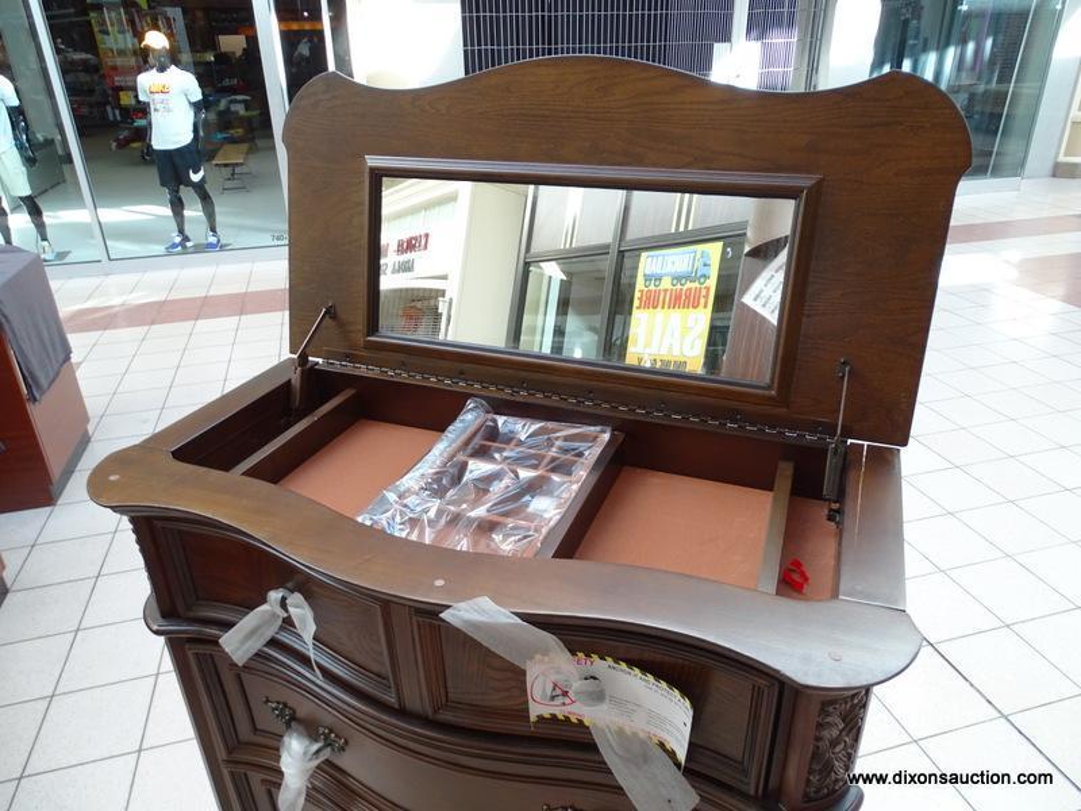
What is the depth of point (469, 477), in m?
1.13
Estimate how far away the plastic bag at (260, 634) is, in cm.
92.9
